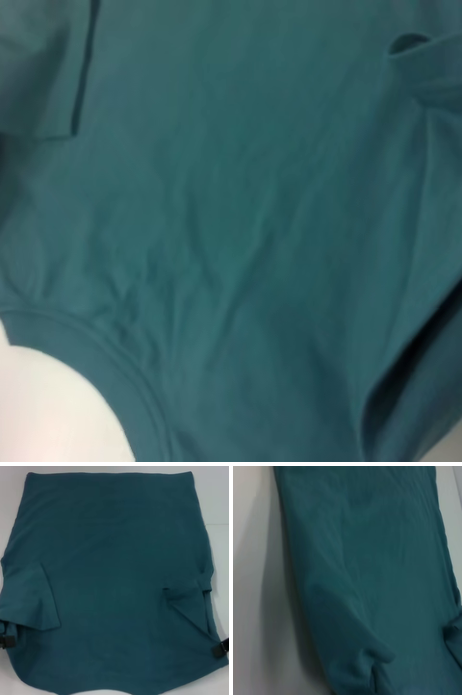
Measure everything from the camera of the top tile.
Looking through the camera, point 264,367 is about 0.263 m away.
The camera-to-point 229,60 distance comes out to 0.321 m.
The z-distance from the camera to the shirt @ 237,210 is 0.296 m.
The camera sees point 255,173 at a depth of 0.295 m.
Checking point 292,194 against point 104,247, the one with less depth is point 292,194.
